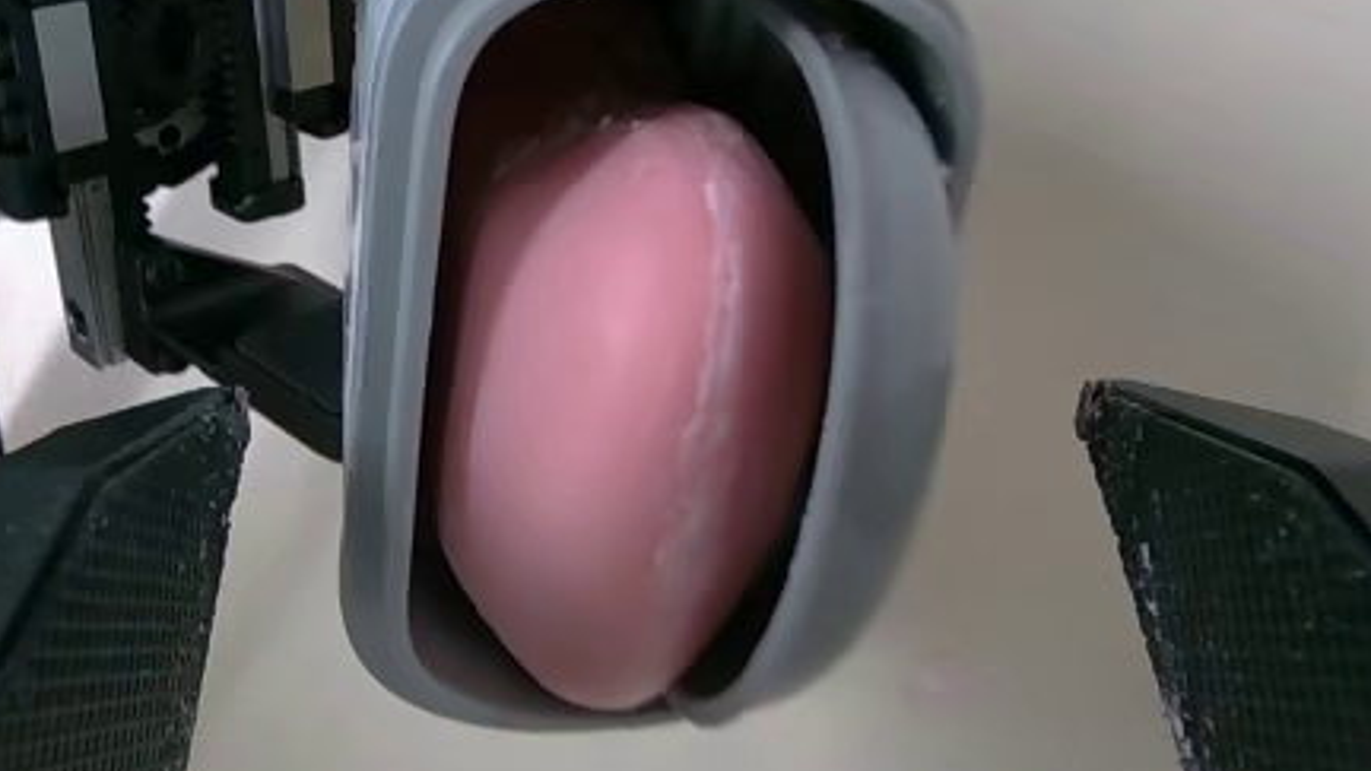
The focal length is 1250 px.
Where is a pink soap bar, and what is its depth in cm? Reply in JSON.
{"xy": [642, 296], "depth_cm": 7.5}
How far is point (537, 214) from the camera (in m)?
0.084
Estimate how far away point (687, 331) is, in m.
0.074
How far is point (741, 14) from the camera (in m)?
0.089
